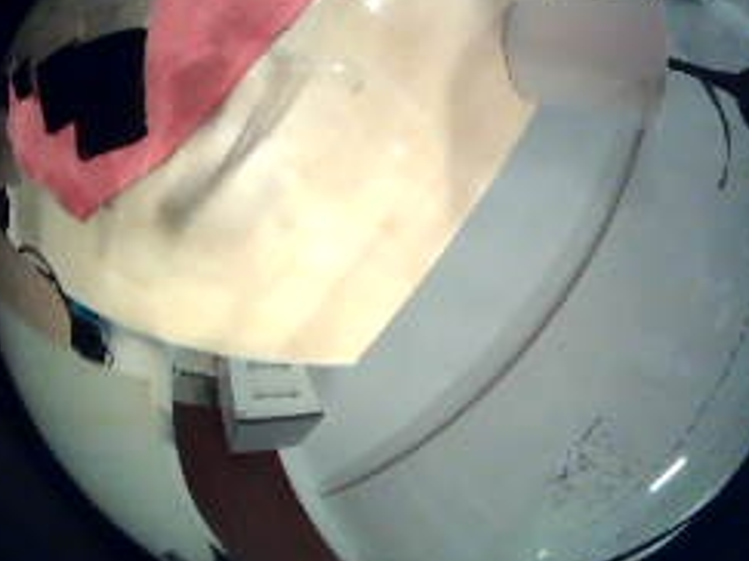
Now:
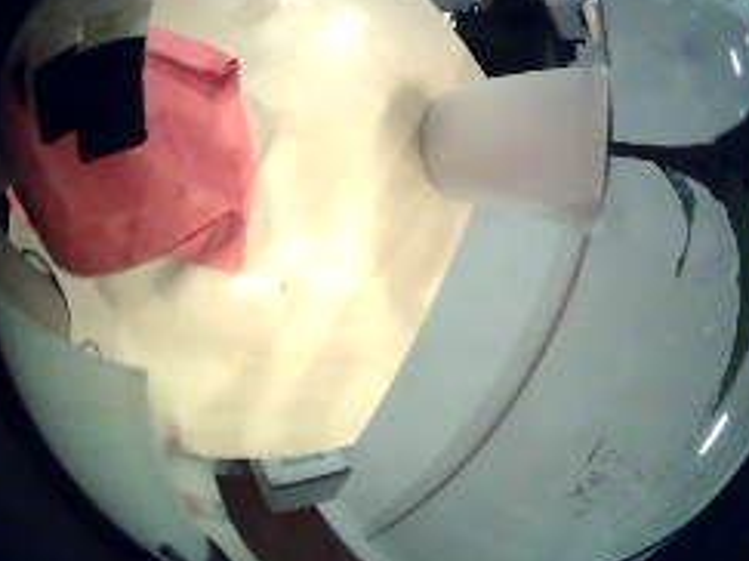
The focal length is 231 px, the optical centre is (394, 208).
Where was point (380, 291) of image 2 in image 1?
[441, 155]
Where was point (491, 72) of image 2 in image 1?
hidden
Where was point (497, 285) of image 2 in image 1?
[517, 239]
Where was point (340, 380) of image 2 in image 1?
[370, 259]
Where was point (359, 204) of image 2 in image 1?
[447, 48]
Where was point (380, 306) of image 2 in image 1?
[436, 175]
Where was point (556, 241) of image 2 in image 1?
[583, 206]
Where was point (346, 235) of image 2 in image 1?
[430, 71]
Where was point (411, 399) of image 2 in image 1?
[404, 346]
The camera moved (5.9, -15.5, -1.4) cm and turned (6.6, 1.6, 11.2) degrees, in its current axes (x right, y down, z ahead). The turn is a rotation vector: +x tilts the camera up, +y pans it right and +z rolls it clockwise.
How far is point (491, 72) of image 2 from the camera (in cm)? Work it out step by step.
Same point in image 1: hidden, so can't triangulate
Depth ≈ 98.6 cm
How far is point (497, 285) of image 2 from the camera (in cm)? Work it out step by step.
Same point in image 1: (517, 239)
Lens distortion: too large to triangulate
Depth ≈ 71.6 cm
